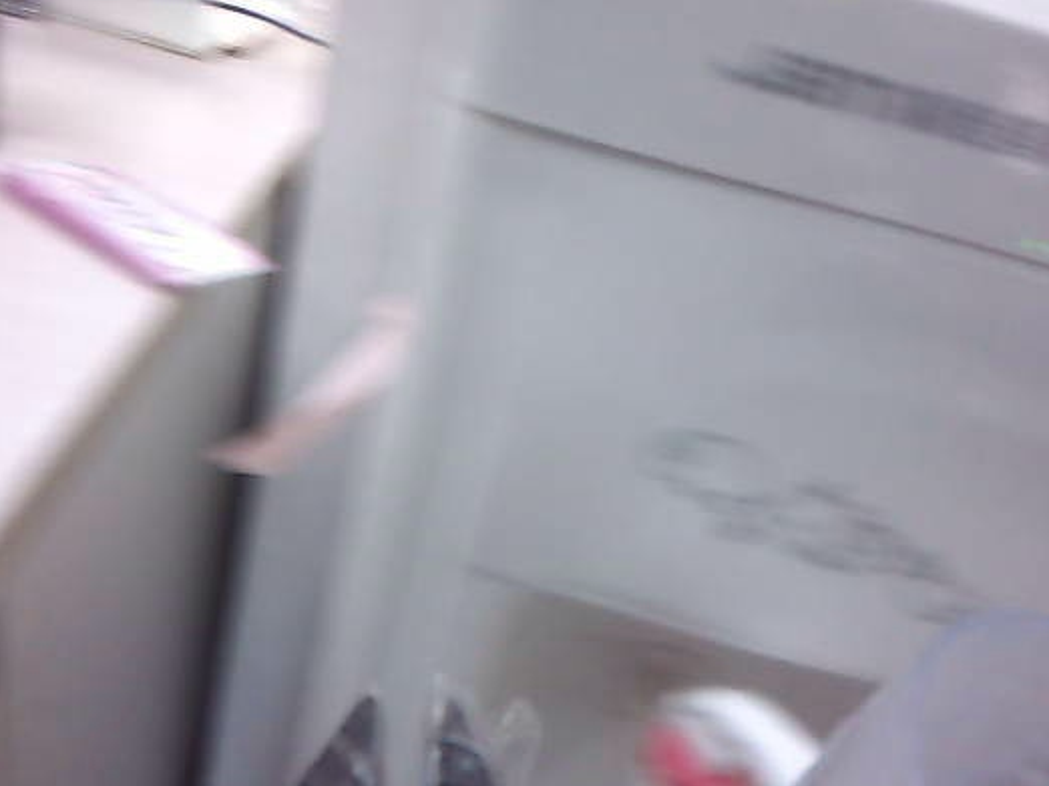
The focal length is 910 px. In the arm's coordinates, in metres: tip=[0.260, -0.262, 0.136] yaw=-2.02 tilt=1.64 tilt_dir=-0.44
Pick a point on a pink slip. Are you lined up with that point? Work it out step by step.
Pink slip: at (133, 222)
Going straight down, the gripper lands: below the image
Error right in the image ≈ -0.153 m
Error up in the image ≈ 0.364 m
Image right, in the arm's axes = (cos(yaw), sin(yaw)) = (cos(-2.02), sin(-2.02)) = (-0.434, -0.901)
Image up, in the arm's axes = (-sin(yaw), cos(yaw)) = (0.901, -0.434)
Move = error right × image right + error up × image up = -0.153 × (-0.434, -0.901) + 0.364 × (0.901, -0.434) = (0.394, -0.020) m
New position = tip + move = (0.260, -0.262) + (0.394, -0.020) = (0.654, -0.282) m
Length of the move = √(0.394² + (-0.020)²) = 0.395 m
Lined up (within 0.02 m)? 0.395 ≥ 0.02, so no
